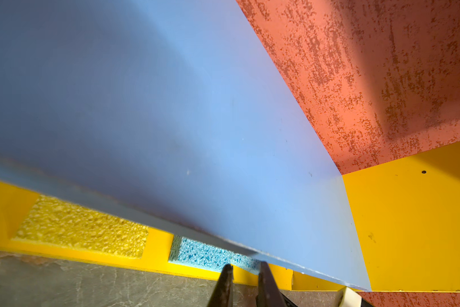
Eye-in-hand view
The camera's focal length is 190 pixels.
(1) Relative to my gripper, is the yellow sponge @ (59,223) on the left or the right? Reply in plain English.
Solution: Going by the photo, left.
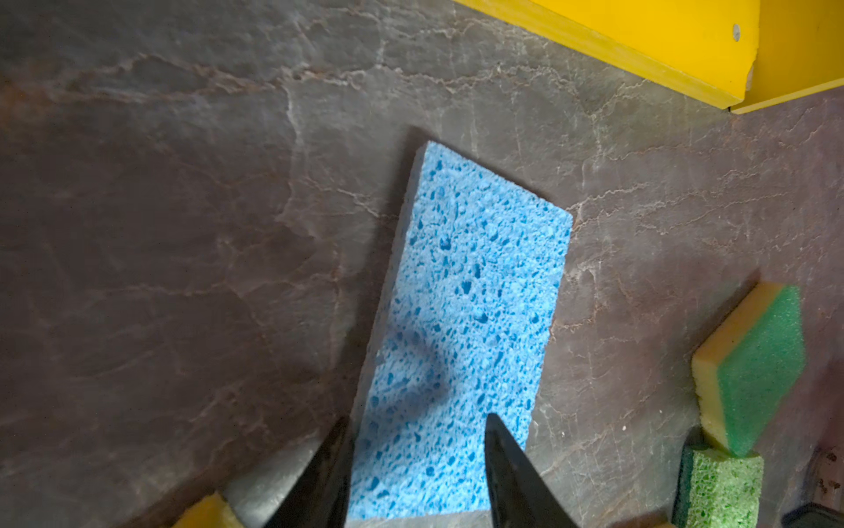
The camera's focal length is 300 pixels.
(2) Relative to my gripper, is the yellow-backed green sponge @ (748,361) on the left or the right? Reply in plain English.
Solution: Going by the photo, right.
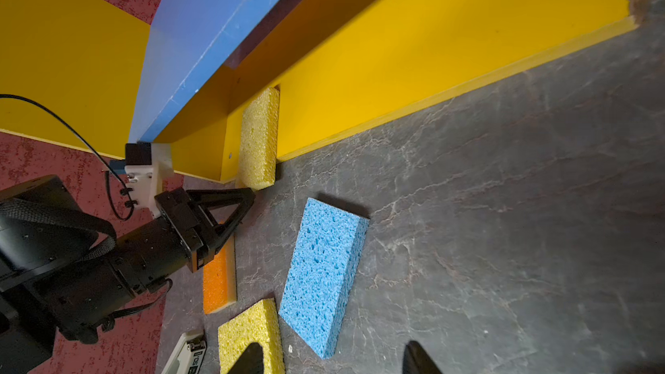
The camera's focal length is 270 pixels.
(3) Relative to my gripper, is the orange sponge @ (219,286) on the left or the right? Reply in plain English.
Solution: Going by the photo, left.
